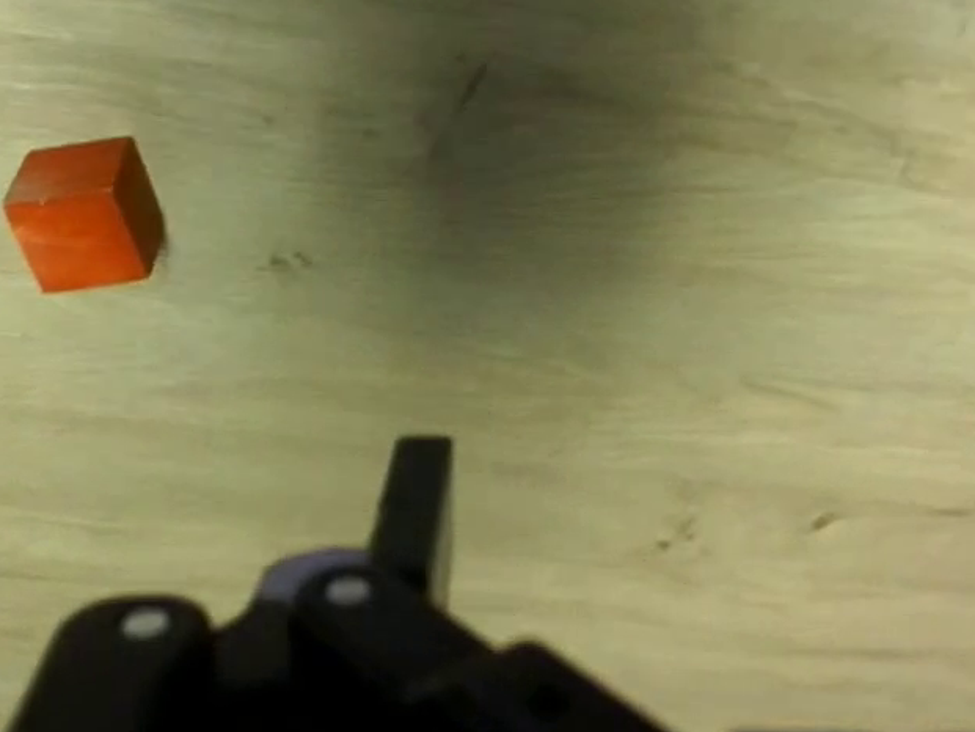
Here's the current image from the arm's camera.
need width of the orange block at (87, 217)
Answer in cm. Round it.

5 cm

